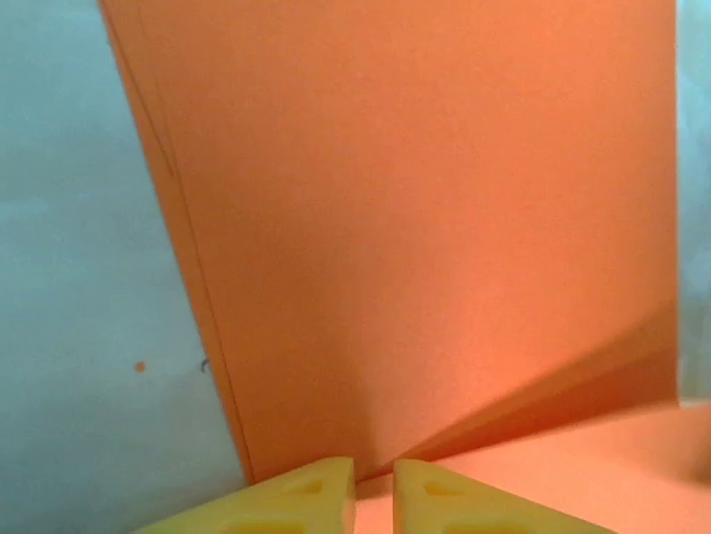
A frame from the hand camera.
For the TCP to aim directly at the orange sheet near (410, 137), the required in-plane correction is 0 inches right and 2 inches up.
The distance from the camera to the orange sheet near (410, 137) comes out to 3 inches.
